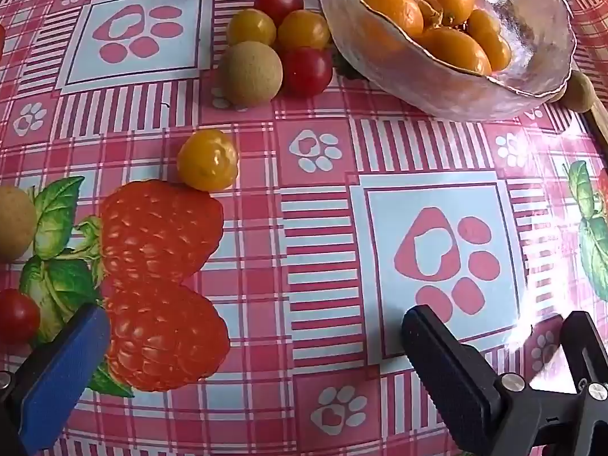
How wide is the yellow cherry tomato at column 208, row 157 from the gripper's point of view?

Probably around 21 mm.

I want to know how far the yellow cherry tomato at column 208, row 157 is from the red cherry tomato at column 12, row 311.

That's roughly 87 mm.

Give me the depth of the red cherry tomato at column 12, row 311.

96 mm from the camera.

